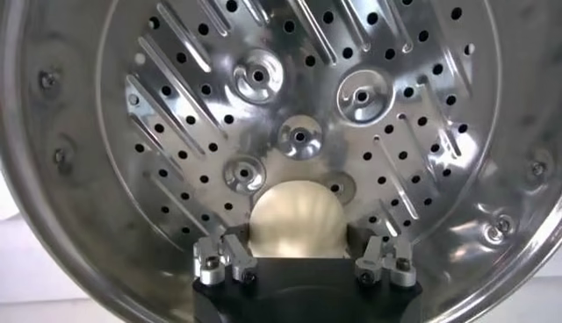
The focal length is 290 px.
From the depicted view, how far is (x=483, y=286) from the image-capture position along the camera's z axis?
182mm

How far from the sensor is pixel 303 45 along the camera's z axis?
0.612 ft

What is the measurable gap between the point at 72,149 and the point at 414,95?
224mm

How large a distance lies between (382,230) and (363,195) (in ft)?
0.13

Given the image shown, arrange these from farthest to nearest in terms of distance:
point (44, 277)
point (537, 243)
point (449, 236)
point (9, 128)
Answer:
point (44, 277)
point (449, 236)
point (537, 243)
point (9, 128)

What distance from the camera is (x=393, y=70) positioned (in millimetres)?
193

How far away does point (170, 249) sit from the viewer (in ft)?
0.80

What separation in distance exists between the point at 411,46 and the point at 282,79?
86mm

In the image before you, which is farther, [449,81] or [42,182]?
[449,81]

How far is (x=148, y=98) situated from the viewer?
199 millimetres

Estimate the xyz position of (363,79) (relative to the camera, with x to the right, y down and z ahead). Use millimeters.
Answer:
(54, -57, 195)

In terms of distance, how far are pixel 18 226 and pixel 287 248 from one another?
41.2 centimetres

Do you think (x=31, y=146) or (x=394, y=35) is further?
(x=394, y=35)

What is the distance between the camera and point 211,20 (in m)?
0.18

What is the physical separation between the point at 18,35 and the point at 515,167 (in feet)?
0.92

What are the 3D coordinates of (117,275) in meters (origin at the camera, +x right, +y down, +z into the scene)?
(-0.107, 0.071, 0.186)

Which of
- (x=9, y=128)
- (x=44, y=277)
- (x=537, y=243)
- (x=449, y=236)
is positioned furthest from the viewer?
(x=44, y=277)

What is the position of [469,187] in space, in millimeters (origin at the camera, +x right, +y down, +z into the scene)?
(142, 17, 222)

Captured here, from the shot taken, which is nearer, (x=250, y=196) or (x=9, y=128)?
(x=9, y=128)

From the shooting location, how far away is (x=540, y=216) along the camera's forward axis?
171mm

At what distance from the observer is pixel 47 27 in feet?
0.48

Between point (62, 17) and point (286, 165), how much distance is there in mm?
158

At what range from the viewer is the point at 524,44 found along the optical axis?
0.17 m
